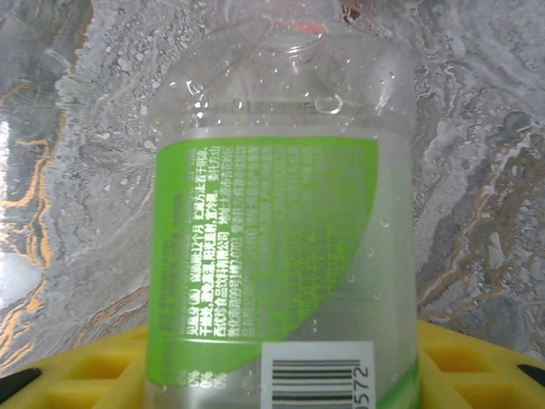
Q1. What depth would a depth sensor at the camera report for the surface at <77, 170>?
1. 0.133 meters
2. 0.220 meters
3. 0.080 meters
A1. 1.

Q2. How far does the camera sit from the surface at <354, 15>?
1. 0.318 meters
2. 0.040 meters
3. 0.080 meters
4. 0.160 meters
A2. 4.

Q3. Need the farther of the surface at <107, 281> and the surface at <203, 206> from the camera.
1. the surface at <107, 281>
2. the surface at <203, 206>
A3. 1.

